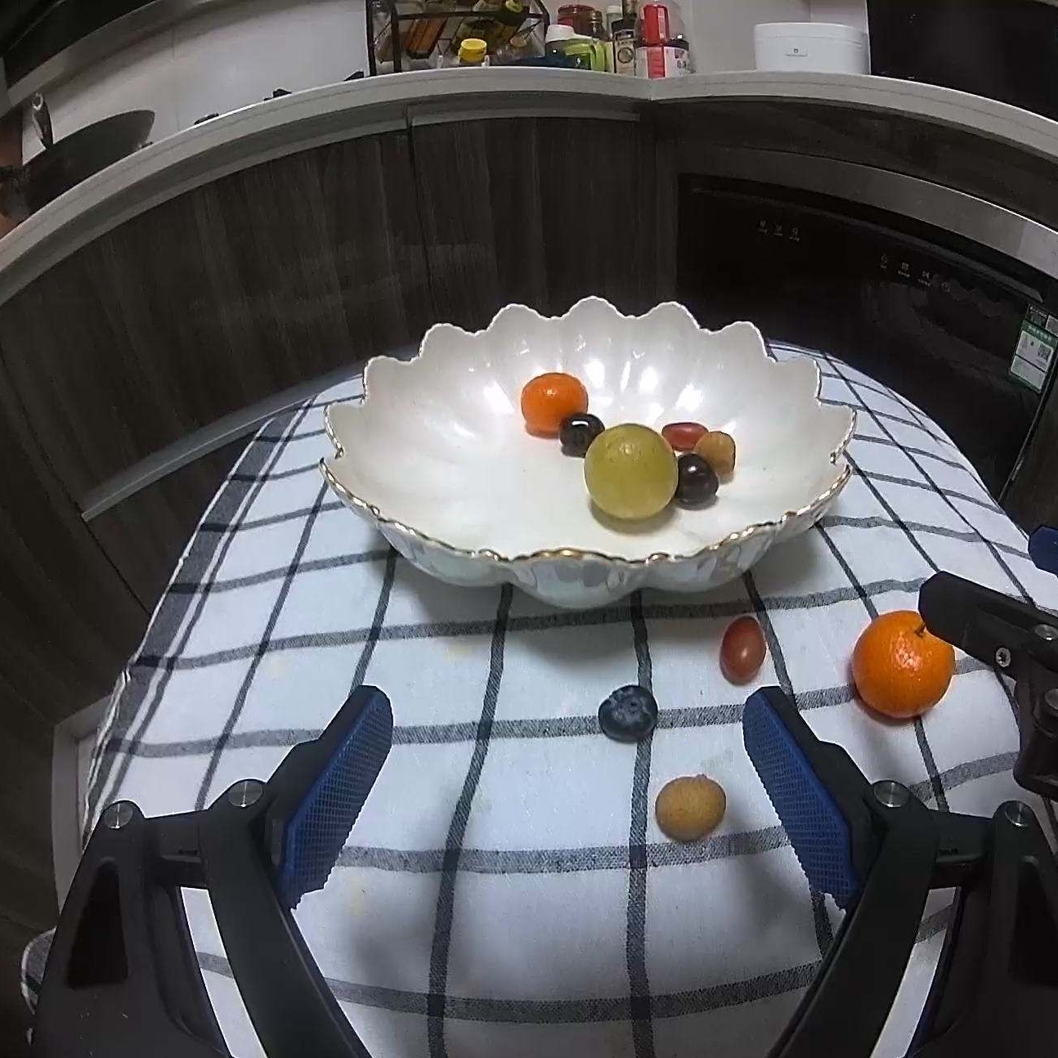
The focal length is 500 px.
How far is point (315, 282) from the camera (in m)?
0.495
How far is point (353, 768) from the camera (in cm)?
8.7
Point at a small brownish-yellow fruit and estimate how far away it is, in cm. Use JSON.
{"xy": [688, 806], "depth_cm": 14.2}
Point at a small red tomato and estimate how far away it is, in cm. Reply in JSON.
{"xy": [743, 647], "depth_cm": 19.1}
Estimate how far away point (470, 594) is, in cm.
23.8
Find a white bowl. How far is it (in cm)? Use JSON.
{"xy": [439, 463], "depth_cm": 30.2}
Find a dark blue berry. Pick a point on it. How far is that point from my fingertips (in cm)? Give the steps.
Where the fingertips would meet: pixel (564, 687), depth: about 13.1 cm
Dark blue berry: pixel (629, 714), depth: about 17.5 cm
Ahead = object depth - fingertip depth = 17.5 - 13.1 = 4.4 cm
Right of the fingertips: about 2.4 cm
Down from the fingertips: about 2.2 cm
Total distance = sqrt(ahead^2 + right^2 + down^2) = sqrt(4.4^2 + 2.4^2 + 2.2^2) = 5.5 cm
